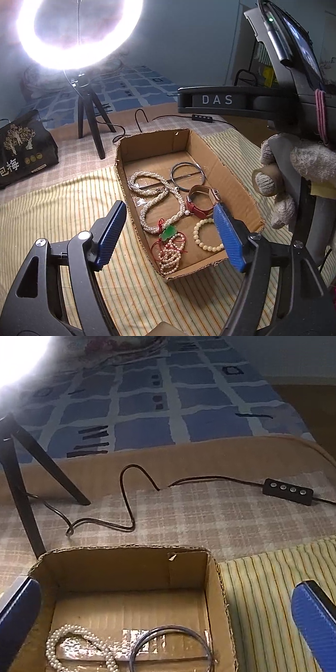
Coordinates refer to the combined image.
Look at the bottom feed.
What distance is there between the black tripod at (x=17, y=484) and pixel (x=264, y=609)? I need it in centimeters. 29.9cm
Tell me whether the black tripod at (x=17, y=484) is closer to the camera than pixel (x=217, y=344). yes
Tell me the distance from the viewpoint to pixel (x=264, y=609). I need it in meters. 0.274m
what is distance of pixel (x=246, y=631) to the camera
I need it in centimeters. 26.0cm
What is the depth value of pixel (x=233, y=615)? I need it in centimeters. 27.5cm
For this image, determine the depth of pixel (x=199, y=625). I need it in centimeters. 26.8cm
